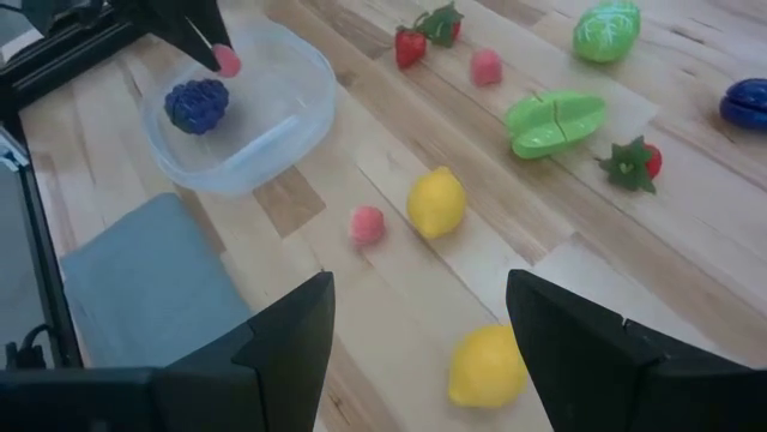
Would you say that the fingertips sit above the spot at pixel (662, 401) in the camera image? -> Yes.
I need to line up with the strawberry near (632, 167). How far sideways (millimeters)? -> My estimate is 160 millimeters to the right.
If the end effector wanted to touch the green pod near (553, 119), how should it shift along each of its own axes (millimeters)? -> Using the gripper's own axes, the move from the fingertips to the green pod near (553, 119) is 113 millimeters to the right, 23 millimeters up and 200 millimeters forward.
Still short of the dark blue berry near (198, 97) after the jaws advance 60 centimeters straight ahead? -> No.
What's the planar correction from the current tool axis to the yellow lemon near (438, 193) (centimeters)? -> The gripper should go 2.6 centimeters to the right and 2.5 centimeters down.
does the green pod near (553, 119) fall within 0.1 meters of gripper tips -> No.
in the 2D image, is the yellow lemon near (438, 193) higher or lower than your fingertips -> The yellow lemon near (438, 193) is higher in the 2D image.
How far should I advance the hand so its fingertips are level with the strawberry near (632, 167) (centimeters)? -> Roughly 16.8 centimeters ahead of the tips.
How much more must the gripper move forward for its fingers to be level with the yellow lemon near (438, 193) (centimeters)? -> 16.8 centimeters in the pointing direction.
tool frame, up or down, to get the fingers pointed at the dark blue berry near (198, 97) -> It's up.
